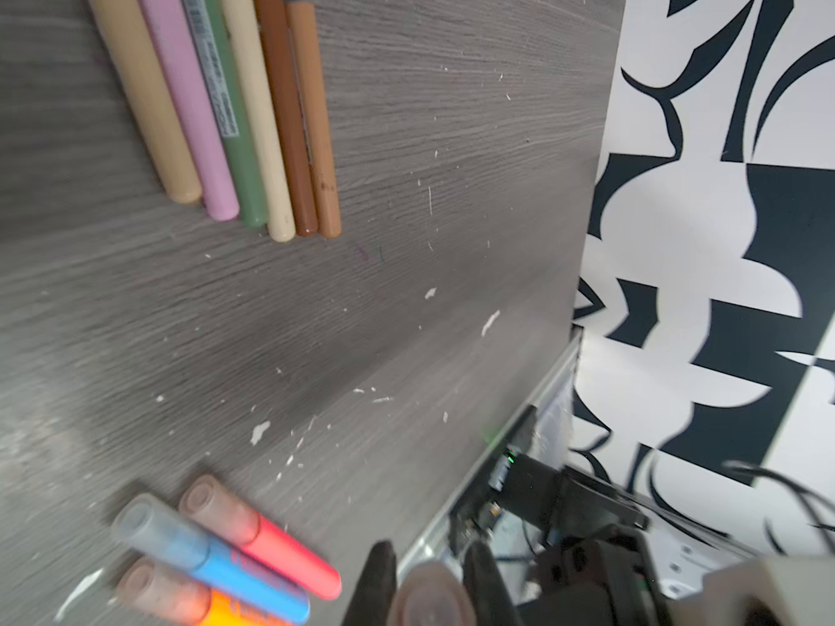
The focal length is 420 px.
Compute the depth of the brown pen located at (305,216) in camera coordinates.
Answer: 17.2 centimeters
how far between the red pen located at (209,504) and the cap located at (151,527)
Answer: 2.1 centimeters
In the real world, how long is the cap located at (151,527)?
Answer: 3.6 centimeters
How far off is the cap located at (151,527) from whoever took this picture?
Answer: 15.1 centimeters
